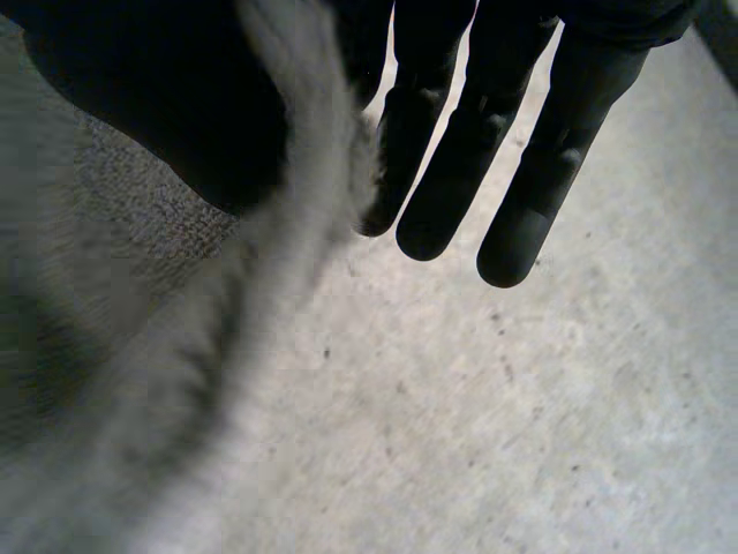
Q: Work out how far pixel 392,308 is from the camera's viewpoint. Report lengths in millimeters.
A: 614
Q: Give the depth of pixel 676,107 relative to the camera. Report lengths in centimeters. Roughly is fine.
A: 96
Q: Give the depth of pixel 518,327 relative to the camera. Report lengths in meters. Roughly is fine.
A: 0.68
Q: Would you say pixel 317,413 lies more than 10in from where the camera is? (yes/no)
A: Yes
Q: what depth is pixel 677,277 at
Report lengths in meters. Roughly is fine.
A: 0.84
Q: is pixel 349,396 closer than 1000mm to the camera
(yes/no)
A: Yes
